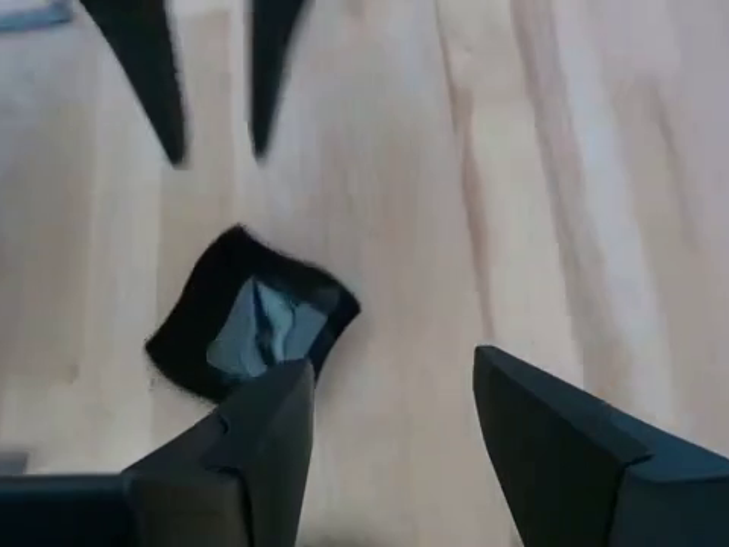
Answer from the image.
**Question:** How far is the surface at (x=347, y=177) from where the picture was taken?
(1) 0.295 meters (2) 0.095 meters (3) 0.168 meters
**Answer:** 1

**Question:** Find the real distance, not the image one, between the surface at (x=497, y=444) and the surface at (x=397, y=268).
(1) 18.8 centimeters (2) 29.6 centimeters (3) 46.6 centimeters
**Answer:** 1

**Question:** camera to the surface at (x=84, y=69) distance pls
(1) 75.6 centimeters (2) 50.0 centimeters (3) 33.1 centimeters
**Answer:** 3

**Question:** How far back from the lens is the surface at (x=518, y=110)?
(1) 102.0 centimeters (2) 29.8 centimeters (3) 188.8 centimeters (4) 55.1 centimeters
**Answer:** 2

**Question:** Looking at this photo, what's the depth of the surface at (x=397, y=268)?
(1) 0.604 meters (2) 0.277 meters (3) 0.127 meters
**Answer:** 2

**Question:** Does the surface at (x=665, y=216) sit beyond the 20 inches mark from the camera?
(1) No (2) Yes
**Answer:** 1

